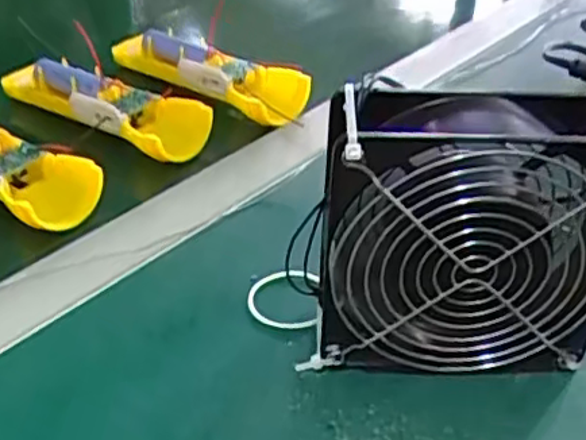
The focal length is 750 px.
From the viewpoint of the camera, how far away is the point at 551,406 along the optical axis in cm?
32.5

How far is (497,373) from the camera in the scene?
0.34 meters

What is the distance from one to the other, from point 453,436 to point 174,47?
35.7 centimetres

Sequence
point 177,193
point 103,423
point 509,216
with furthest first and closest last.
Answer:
1. point 177,193
2. point 103,423
3. point 509,216

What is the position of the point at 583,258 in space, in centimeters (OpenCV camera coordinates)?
(11.7, 1.5, 30.0)

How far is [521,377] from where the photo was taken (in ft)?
1.11

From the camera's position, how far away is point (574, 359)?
1.108ft

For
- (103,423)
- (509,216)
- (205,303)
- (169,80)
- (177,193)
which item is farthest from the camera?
(169,80)

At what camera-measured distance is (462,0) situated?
0.68 meters

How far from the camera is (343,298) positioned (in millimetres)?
313

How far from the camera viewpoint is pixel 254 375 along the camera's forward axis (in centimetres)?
34.1

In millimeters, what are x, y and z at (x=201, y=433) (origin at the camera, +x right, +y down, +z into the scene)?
(-39, 91, 318)

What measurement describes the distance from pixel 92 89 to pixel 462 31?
0.29 metres

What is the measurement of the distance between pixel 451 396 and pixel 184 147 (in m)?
0.23

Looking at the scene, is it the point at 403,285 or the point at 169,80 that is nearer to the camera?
the point at 403,285

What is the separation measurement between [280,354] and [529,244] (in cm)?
12.6

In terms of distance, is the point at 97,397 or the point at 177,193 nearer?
the point at 97,397

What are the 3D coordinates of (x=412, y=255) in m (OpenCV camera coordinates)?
(0.047, 0.014, 0.297)

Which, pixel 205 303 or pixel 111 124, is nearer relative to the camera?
pixel 205 303

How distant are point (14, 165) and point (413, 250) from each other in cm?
25.4

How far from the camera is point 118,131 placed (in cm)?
48.2

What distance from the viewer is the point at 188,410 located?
1.069ft

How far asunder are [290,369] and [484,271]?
10.0 cm
